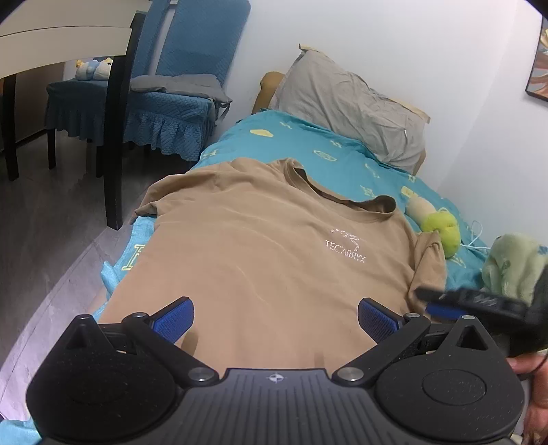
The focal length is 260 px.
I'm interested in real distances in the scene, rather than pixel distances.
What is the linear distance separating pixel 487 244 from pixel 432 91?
2.537ft

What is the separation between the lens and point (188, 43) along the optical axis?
86.8cm

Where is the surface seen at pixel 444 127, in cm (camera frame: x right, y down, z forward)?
(87.5, -58.9, 104.1)

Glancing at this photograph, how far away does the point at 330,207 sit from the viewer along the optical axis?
462 mm

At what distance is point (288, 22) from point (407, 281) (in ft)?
3.79

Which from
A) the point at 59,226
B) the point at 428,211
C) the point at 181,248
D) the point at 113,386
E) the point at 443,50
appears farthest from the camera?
the point at 443,50

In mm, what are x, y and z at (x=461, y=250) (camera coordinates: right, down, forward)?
(535, 29, 608)

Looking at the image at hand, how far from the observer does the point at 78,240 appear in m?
0.68

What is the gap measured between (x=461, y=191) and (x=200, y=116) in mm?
1260

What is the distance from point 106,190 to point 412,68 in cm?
137.5

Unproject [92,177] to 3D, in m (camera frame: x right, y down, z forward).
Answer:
(-0.824, -0.281, 0.920)

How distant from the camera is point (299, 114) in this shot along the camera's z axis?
0.90m

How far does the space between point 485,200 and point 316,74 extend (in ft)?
3.07

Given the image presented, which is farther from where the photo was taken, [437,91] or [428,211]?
[437,91]

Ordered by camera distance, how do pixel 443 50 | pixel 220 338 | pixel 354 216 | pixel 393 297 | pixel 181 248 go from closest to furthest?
pixel 220 338 < pixel 181 248 < pixel 393 297 < pixel 354 216 < pixel 443 50

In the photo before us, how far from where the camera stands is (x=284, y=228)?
0.34m

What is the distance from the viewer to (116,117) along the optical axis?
1.761ft

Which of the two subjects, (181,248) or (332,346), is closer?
(332,346)

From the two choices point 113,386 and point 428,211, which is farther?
point 428,211

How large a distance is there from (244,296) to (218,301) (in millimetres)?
26

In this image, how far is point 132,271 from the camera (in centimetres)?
21.2

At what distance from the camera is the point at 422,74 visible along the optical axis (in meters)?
0.90

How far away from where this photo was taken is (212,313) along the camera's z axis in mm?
217
